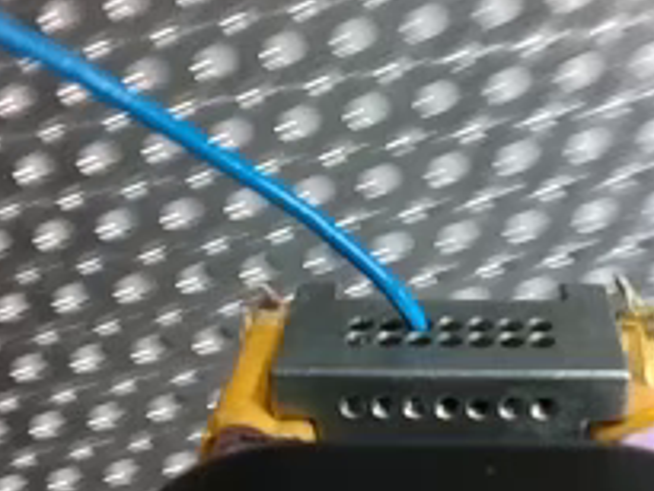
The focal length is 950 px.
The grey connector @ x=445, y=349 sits 11.8 cm from the camera.
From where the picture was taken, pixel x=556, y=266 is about 27.3 cm away.
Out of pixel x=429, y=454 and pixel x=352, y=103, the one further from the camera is pixel x=352, y=103.
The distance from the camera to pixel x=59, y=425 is 32.3 cm.
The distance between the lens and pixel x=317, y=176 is 28.0 cm.
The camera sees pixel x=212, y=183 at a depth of 28.8 cm.
